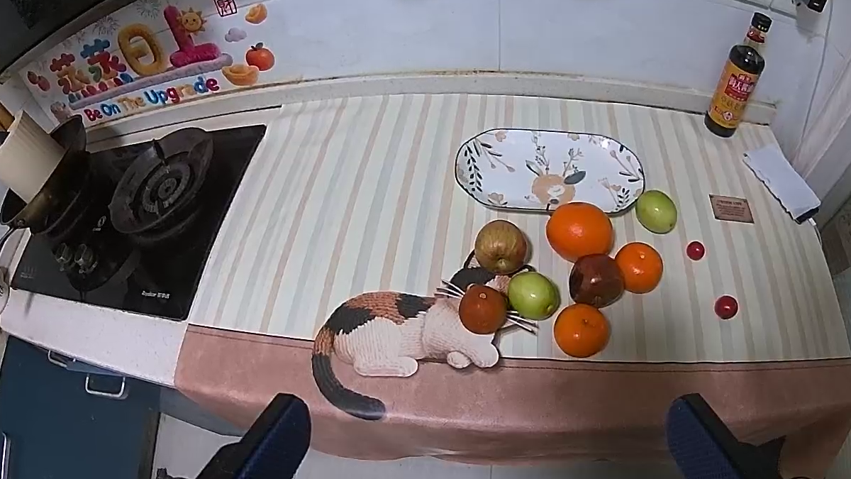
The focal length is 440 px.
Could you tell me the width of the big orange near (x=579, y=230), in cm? Approximately 8.1cm.
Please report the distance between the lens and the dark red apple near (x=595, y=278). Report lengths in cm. 48.3cm or so.
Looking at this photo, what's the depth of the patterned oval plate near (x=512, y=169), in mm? I'd say 634mm.
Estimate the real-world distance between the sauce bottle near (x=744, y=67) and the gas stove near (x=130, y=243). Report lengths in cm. ~109.2cm
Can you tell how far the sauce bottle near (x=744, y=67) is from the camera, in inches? 21.9in from the camera.
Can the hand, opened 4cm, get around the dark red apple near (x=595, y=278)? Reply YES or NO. NO
